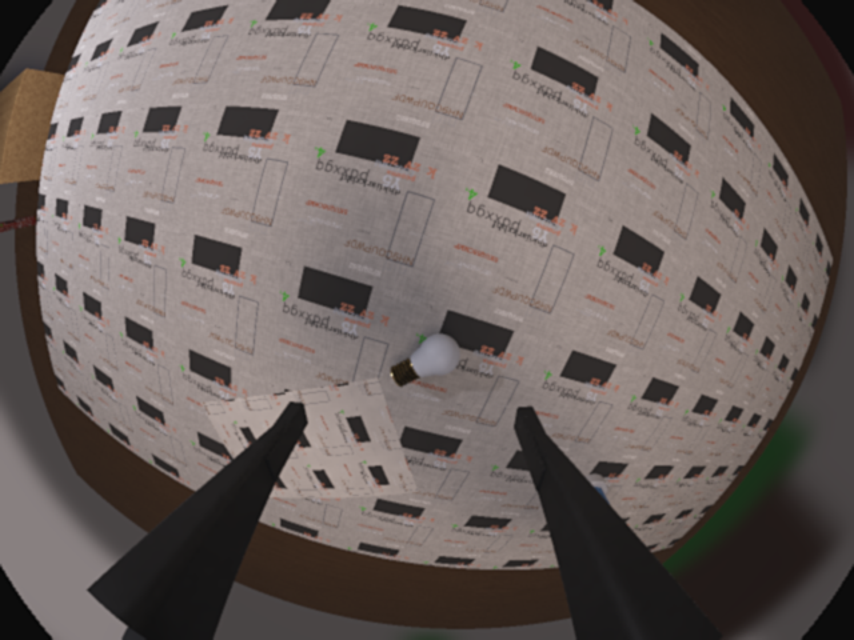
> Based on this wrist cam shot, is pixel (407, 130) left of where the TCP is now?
yes
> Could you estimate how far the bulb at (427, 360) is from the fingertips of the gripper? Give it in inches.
About 6.5 inches from the bulb at (427, 360).
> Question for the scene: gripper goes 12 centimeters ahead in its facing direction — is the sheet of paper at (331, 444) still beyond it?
yes
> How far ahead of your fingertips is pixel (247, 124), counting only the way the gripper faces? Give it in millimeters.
190 millimeters from the fingertips.
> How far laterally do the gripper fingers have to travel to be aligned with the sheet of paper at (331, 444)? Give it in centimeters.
I'd say 12.6 centimeters left.
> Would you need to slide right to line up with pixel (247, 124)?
no
